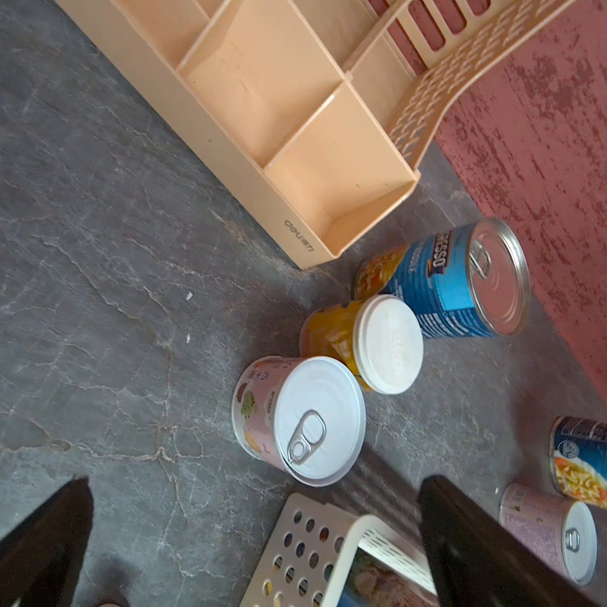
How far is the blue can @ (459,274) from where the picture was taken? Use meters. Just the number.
0.241
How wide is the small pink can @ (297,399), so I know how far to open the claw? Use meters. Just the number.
0.092
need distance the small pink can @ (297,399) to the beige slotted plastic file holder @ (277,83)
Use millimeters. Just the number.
207
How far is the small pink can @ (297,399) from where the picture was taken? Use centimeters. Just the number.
21.5
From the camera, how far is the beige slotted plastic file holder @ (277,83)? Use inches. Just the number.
9.6
